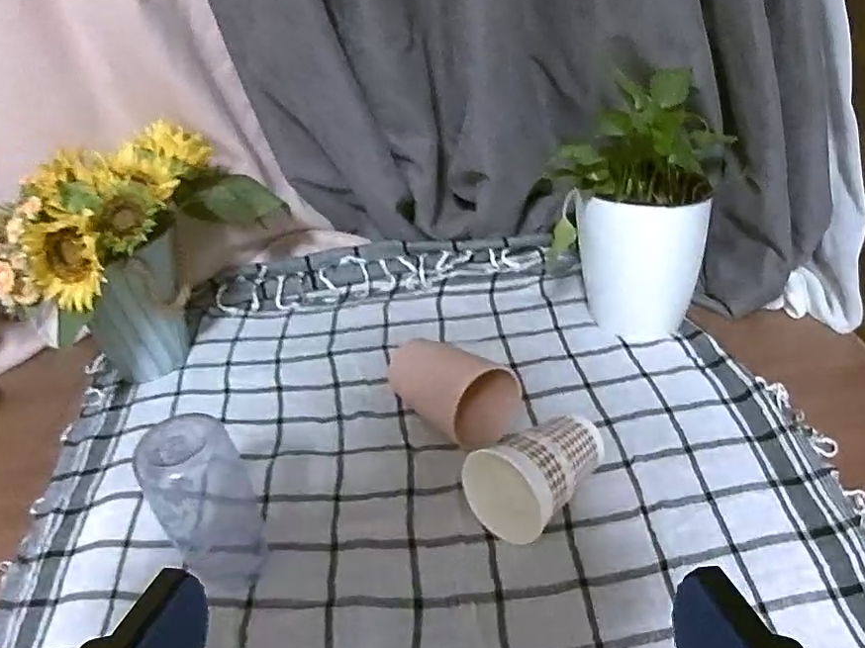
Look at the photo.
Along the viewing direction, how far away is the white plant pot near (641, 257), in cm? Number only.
54.9
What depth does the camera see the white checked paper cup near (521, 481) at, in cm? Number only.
39.6
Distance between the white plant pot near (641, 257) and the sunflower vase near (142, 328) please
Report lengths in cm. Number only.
52.6
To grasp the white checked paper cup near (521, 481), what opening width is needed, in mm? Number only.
63
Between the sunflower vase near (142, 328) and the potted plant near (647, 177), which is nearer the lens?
potted plant
